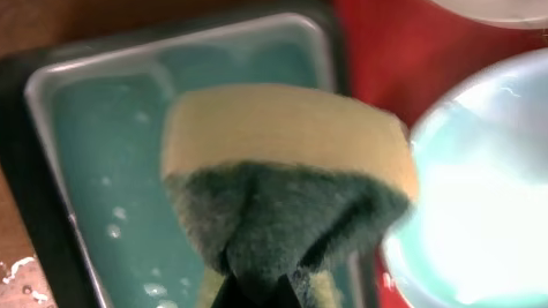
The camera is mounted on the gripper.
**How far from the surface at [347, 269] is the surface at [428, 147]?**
9.1cm

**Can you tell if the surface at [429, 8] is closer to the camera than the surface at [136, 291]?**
yep

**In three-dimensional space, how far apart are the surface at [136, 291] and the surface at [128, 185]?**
7.5cm

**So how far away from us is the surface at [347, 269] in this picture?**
24.2cm

